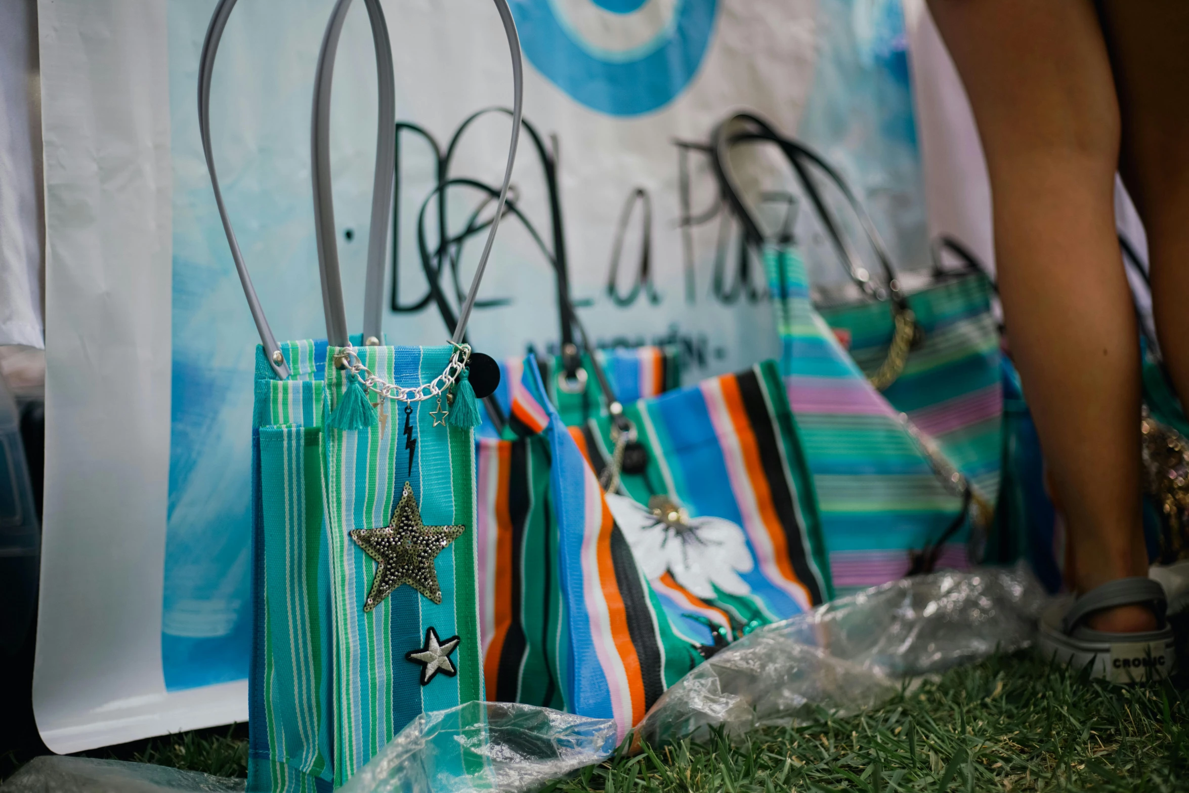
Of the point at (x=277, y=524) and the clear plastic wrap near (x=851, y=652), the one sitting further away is the clear plastic wrap near (x=851, y=652).
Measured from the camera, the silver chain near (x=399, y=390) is 843 millimetres away.
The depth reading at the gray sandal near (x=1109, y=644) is 960 millimetres.
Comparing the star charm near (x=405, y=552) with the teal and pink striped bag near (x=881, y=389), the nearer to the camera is the star charm.
